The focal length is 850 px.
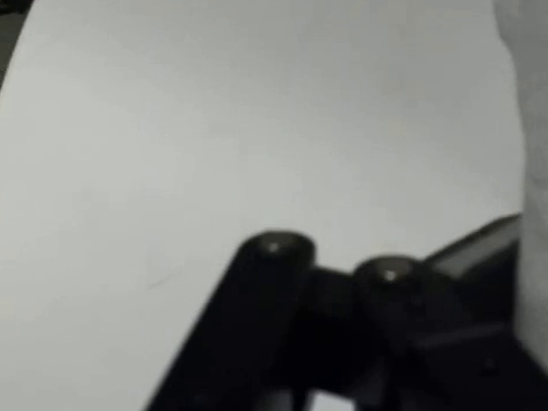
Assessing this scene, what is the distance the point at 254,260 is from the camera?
0.431ft

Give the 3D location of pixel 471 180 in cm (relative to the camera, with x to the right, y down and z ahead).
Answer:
(7.9, -1.0, 33.3)

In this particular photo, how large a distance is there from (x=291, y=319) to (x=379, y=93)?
0.793 ft

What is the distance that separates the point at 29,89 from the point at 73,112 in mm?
27

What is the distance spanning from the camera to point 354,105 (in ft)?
1.159

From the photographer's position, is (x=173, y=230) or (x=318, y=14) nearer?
(x=318, y=14)

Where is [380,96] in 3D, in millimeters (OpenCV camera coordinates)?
(44, -45, 348)

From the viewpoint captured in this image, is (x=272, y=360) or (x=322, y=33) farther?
(x=322, y=33)

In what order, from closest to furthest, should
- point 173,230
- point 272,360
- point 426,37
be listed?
point 272,360, point 426,37, point 173,230

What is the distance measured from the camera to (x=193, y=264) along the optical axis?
0.398 m

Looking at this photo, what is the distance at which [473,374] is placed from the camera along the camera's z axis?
0.310 ft

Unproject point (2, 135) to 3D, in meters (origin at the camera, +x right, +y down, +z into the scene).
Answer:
(-0.129, -0.035, 0.439)

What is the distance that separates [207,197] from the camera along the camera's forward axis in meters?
0.391

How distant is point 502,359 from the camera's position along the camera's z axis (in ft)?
0.316

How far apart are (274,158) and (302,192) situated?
19 mm

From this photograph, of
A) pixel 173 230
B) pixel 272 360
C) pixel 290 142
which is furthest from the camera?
pixel 173 230

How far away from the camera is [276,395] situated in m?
0.111

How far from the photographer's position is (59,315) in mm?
435

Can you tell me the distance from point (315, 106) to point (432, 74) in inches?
2.11

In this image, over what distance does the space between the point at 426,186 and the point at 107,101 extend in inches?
6.23

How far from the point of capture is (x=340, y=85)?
35.5 centimetres

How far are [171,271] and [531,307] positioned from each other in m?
0.283

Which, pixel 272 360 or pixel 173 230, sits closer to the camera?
pixel 272 360
